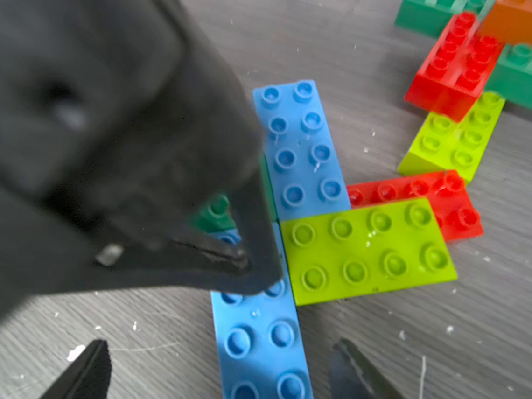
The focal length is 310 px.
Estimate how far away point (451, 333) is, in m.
0.14
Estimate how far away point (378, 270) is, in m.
0.12
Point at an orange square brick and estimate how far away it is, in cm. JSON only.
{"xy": [529, 11], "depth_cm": 16.6}
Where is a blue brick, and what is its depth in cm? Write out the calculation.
Location: (299, 150)
Endpoints: (287, 84), (315, 215)
Span in pixels = √((315 - 287)² + (215 - 84)²) = 134 px
Real span ≈ 6.6 cm
Depth = focal length · real span / span in pixels = 310 · 6.6 / 134 = 15.3 cm
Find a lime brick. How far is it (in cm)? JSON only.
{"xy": [448, 145], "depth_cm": 17.0}
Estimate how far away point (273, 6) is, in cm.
28.5
